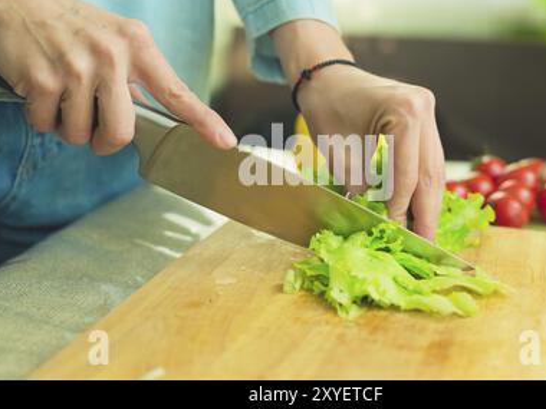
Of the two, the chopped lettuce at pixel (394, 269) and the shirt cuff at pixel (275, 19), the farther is the shirt cuff.
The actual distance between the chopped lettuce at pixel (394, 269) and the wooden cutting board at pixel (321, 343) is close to 0.080 metres.
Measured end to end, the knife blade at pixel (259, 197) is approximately 0.215 metres.
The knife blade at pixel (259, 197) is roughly 0.040 metres across.
